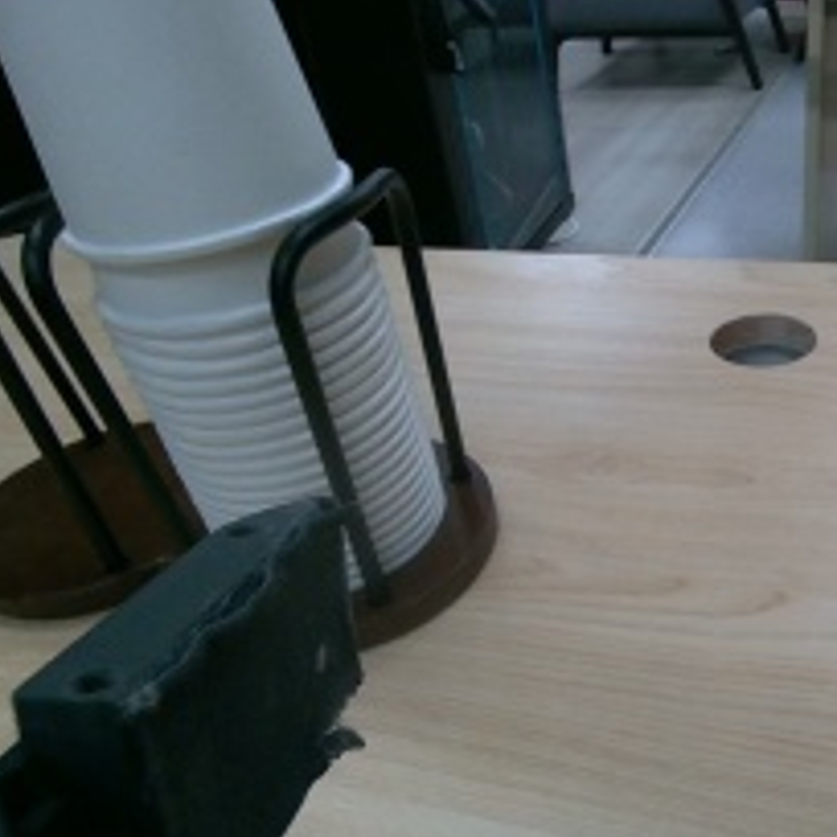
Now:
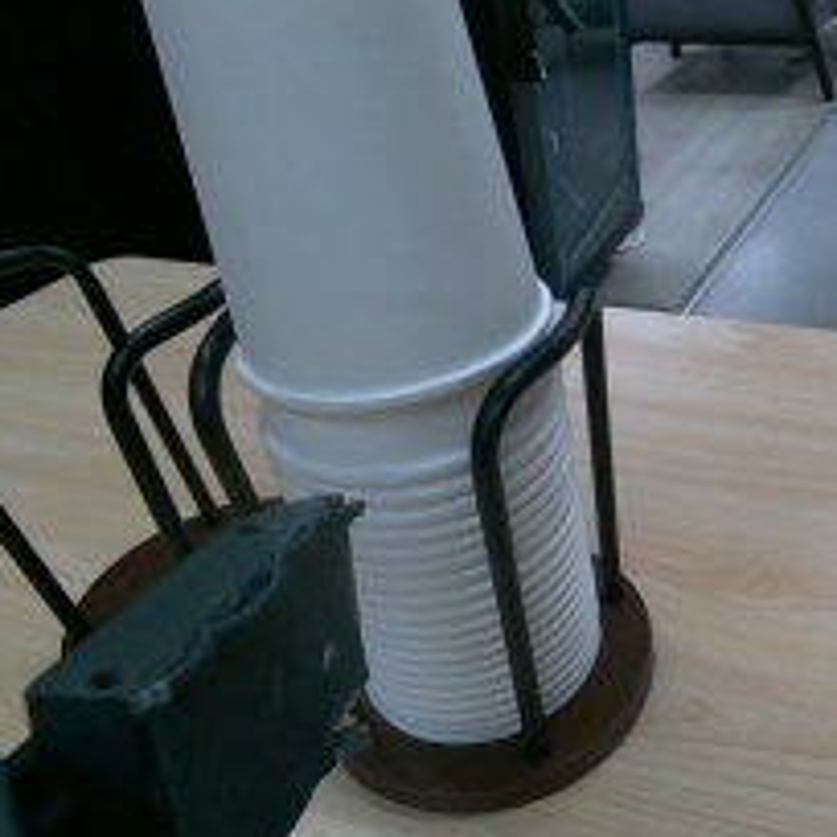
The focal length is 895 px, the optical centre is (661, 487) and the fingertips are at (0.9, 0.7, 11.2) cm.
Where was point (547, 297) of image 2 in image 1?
[346, 172]
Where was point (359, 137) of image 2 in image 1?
[138, 10]
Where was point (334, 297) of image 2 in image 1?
[132, 155]
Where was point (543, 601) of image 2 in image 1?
[367, 457]
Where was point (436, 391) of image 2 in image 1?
[234, 241]
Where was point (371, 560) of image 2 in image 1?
[196, 412]
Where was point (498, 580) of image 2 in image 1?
[316, 431]
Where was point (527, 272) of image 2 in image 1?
[322, 146]
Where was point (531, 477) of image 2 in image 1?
[340, 335]
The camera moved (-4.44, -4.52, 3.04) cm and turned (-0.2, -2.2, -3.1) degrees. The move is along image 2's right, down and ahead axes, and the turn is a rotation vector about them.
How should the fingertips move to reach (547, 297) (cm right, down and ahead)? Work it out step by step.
Match in image 1: (346, 172)
Lens distortion: small
Without the rotation = (346, 172) rotated by (0.2, 2.2, 3.1) degrees = (401, 157)
Disparity in x = 401 − 547 = -146 px
Pixels from centre = 401 − 661 = -260 px
Depth = (focal length × move right − pixels from centre × move ahead) / disparity = (895 × (-4.44) − (-260) × 3.04) / (-146) = (-3973.8 − (-790.4)) / (-146) = -3183.4 / (-146) = 21.8 cm
Right of the camera = (x − centre x) × depth / focal length = (547 − 661) × 21.8 / 895 = -2.8 cm
Down from the camera = (y − centre y) × depth / focal length = (297 − 487) × 21.8 / 895 = -4.6 cm
From the fingertips = (right, down, depth) − fingertips = (-2.8, -4.6, 21.8) − (0.9, 0.7, 11.2) = (-3.7, -5.3, 10.6) cm
If I closed now, would that point be between the fingertips? no
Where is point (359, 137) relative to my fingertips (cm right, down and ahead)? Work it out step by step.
Match in image 1: (138, 10)
Lens distortion: small
Without the rotation = (138, 10) rotated by (0.2, 2.2, 3.1) degrees = (208, -10)
Disparity in x = 208 − 359 = -151 px
Pixels from centre = 208 − 661 = -453 px
Depth = (focal length × move right − pixels from centre × move ahead) / disparity = (895 × (-4.44) − (-453) × 3.04) / (-151) = (-3973.8 − (-1377.12)) / (-151) = -2596.68 / (-151) = 17.2 cm
Right of the camera = (x − centre x) × depth / focal length = (359 − 661) × 17.2 / 895 = -5.8 cm
Down from the camera = (y − centre y) × depth / focal length = (137 − 487) × 17.2 / 895 = -6.7 cm
From the fingertips = (right, down, depth) − fingertips = (-5.8, -6.7, 17.2) − (0.9, 0.7, 11.2) = (-6.7, -7.4, 6.0) cm
If I closed now, would that point be between the fingertips? no
